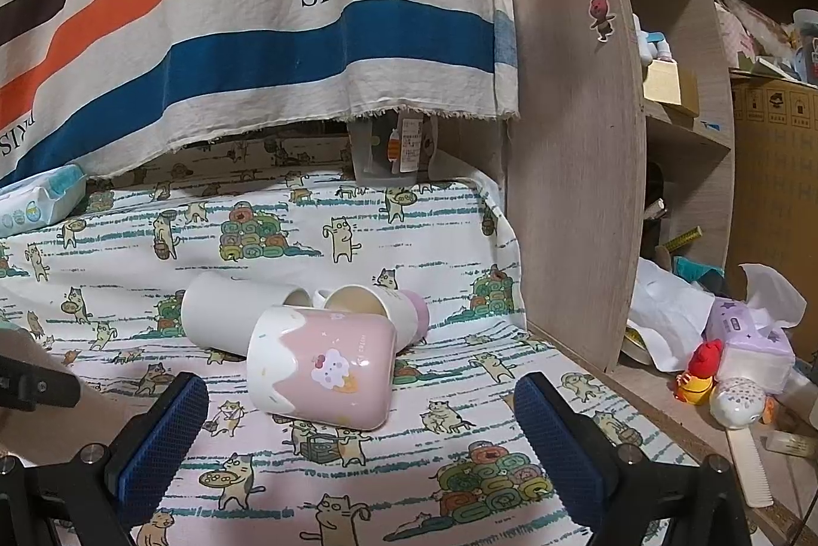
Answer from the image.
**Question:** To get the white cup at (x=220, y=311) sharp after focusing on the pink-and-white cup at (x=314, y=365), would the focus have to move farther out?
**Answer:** yes

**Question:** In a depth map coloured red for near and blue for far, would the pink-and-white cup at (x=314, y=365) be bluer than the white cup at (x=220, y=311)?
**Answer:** no

